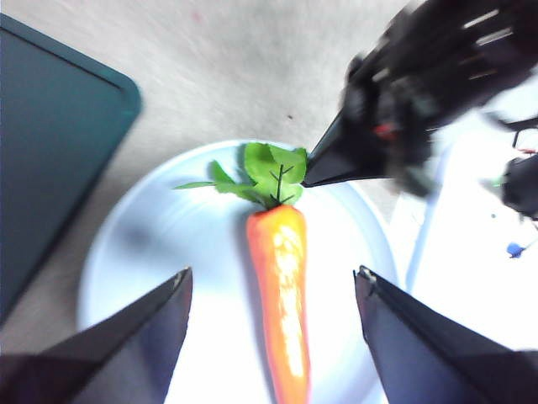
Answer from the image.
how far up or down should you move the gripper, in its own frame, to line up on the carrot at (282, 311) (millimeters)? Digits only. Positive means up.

-93

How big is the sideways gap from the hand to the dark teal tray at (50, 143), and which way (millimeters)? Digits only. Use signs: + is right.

-179

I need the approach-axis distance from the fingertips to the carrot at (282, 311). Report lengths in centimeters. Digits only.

10.8

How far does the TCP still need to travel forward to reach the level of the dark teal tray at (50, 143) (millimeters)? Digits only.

189

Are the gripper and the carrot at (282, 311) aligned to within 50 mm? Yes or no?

no

